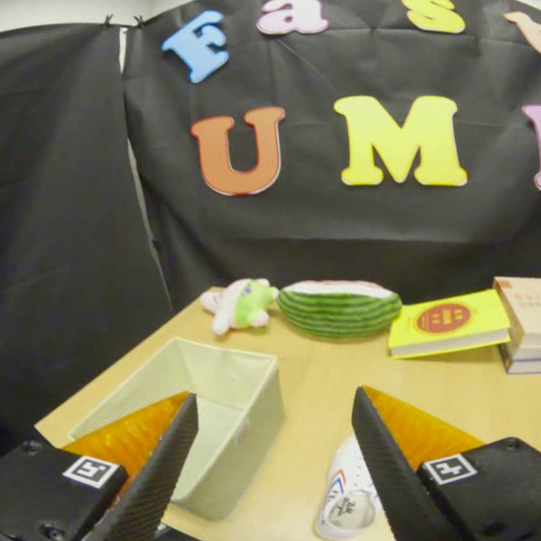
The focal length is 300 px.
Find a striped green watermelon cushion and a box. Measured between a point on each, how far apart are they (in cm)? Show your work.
Striped green watermelon cushion: at (340, 309), depth ≈ 64.5 cm
Box: at (242, 444), depth ≈ 32.7 cm
Offset across the image ≈ 24.6 cm
Depth offset = 64.5 − 32.7 = 31.8 cm
Distance = √(offset across the image² + depth offset²) = √(24.6² + 31.8²) = 40.2 cm
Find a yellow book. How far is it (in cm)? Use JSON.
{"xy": [447, 323], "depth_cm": 57.8}
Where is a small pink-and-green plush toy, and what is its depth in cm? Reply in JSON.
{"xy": [239, 302], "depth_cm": 74.1}
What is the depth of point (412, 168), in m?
0.704
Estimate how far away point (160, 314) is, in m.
1.204
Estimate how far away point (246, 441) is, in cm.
33.8
